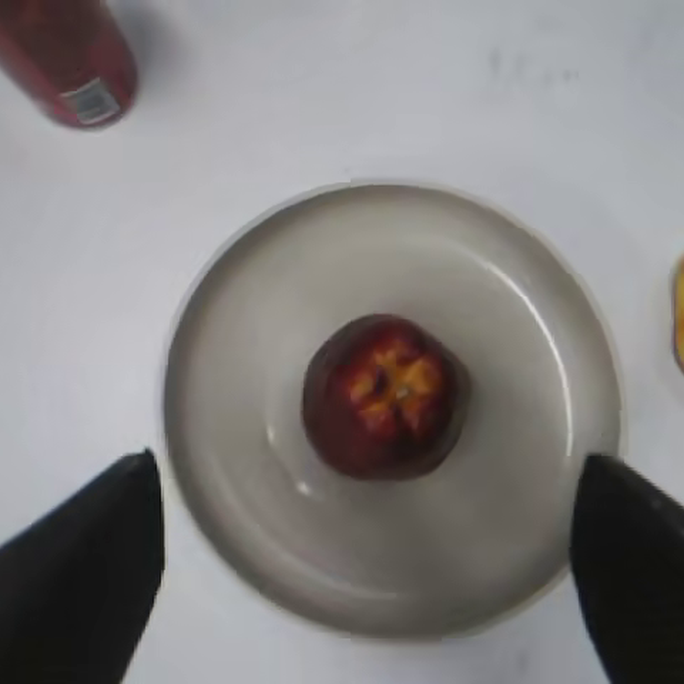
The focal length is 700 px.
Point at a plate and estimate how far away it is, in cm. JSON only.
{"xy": [522, 356], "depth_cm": 34.0}
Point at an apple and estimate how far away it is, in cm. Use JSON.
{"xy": [385, 396], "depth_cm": 27.0}
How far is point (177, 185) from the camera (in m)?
0.371
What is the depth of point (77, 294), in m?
0.360
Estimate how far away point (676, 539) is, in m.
0.090
